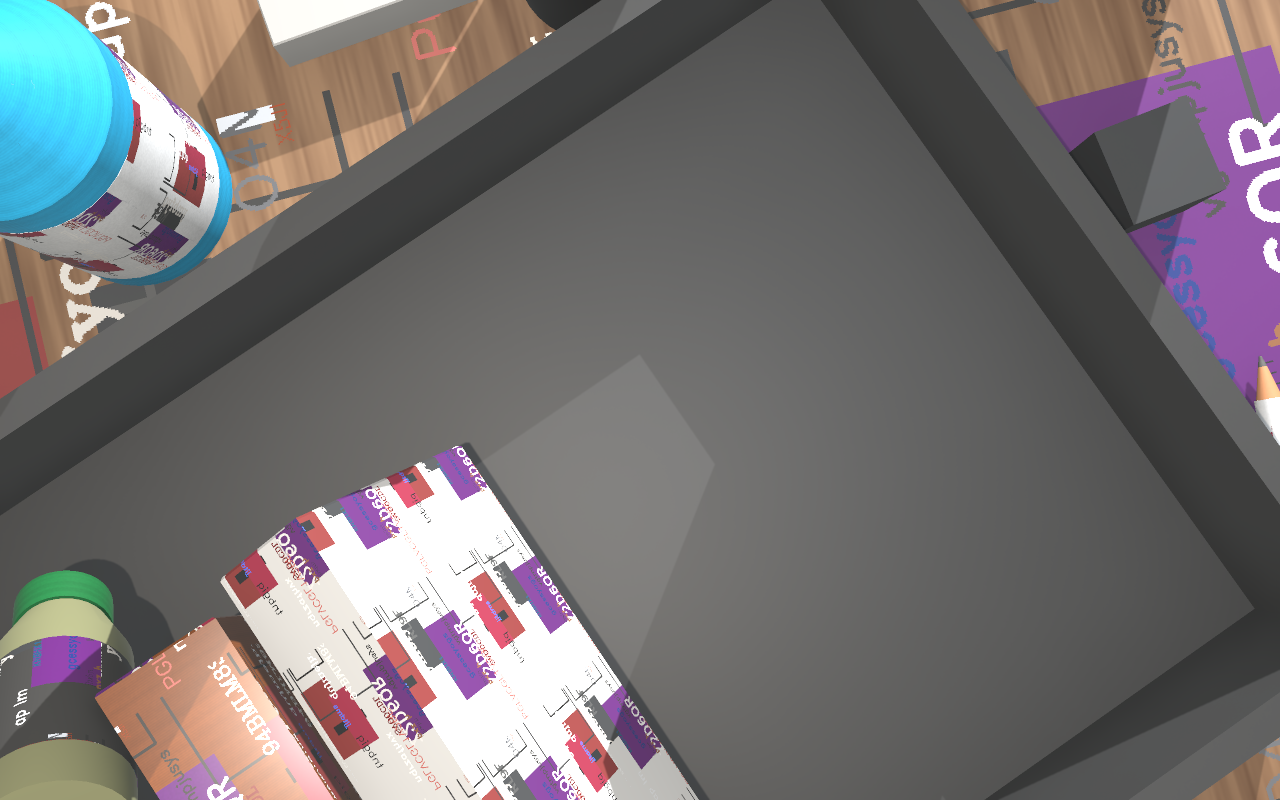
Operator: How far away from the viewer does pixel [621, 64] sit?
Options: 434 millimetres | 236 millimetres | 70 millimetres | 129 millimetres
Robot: 434 millimetres
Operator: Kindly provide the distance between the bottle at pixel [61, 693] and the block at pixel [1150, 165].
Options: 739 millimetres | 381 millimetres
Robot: 381 millimetres
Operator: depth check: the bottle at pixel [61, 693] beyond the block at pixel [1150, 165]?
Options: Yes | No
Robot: No
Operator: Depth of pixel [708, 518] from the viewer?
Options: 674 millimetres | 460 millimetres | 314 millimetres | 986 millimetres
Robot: 460 millimetres
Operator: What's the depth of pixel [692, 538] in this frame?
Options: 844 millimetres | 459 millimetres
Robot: 459 millimetres
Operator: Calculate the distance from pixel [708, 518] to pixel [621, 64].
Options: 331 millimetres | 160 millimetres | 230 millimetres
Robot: 160 millimetres
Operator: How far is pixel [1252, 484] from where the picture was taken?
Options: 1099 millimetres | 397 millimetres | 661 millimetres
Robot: 397 millimetres
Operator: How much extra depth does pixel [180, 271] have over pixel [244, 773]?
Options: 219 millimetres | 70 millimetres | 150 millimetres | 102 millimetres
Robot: 102 millimetres
